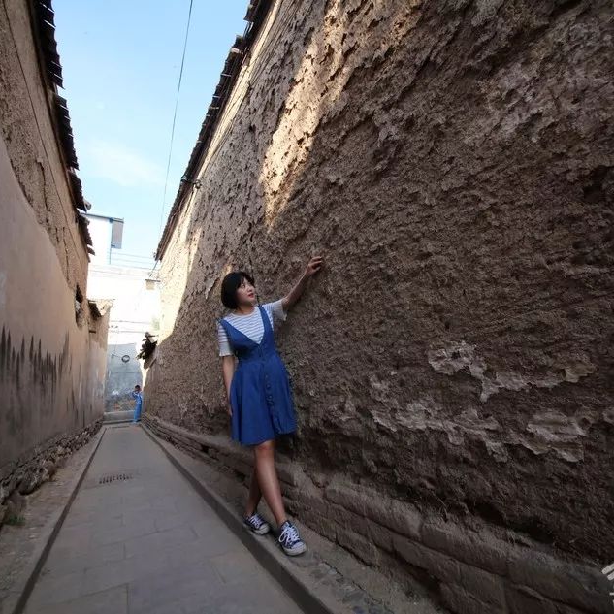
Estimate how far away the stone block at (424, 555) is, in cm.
155.7
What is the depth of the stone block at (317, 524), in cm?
220.3
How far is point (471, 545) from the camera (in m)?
1.417
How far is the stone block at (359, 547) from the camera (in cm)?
191.7
